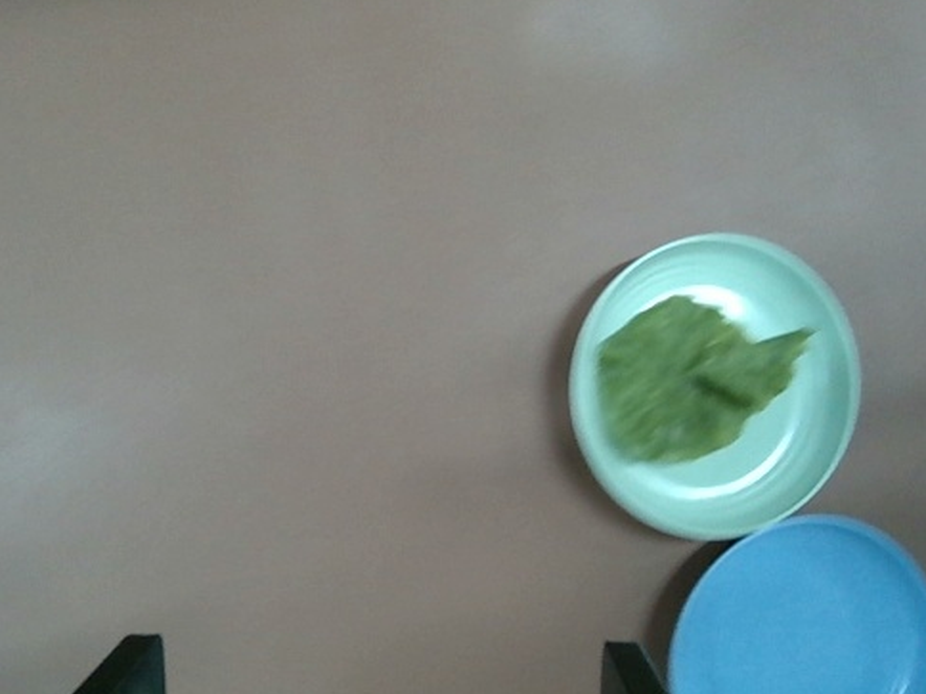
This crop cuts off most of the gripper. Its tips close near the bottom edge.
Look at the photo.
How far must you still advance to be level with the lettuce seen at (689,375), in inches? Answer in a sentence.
The axial distance from the jaws to the lettuce seen at (689,375) is 13.5 inches.
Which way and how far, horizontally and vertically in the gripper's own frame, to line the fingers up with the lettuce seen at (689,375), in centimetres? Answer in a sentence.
Aligning the claw with the lettuce seen at (689,375) in the end effector's frame takes 18.5 centimetres to the right and 4.6 centimetres up.
